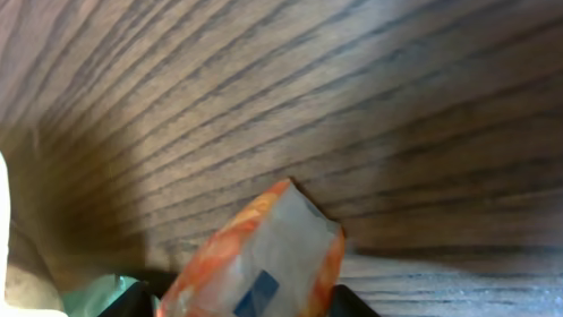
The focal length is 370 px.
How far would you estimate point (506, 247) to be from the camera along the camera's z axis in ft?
0.294

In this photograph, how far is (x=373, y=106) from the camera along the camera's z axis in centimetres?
9.4

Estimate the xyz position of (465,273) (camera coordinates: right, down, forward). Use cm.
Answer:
(4.6, 2.9, 9.6)

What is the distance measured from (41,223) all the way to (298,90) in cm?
18.6

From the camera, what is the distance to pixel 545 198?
0.273ft

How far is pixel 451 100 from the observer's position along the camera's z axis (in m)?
0.086

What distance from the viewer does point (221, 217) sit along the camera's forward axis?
5.14 inches

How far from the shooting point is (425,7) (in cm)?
8.2

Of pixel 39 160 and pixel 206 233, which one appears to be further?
pixel 39 160

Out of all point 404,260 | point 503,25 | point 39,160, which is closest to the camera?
point 503,25

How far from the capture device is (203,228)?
0.137 metres

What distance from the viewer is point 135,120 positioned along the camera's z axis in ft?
0.448

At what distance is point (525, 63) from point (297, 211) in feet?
0.200

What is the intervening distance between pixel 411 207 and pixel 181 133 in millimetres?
78

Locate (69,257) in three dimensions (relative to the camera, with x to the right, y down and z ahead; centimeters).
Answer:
(-12.1, 5.7, 19.8)

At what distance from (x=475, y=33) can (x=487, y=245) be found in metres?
0.049

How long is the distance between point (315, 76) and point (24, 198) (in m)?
0.197

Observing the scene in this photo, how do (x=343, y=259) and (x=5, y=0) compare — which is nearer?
(x=343, y=259)

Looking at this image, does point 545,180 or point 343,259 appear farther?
point 343,259

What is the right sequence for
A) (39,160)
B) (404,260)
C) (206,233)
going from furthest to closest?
1. (39,160)
2. (206,233)
3. (404,260)

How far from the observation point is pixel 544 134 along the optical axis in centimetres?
8.0

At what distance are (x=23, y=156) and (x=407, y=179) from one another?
0.196 metres

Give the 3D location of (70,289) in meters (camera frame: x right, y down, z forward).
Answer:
(-0.127, 0.079, 0.209)
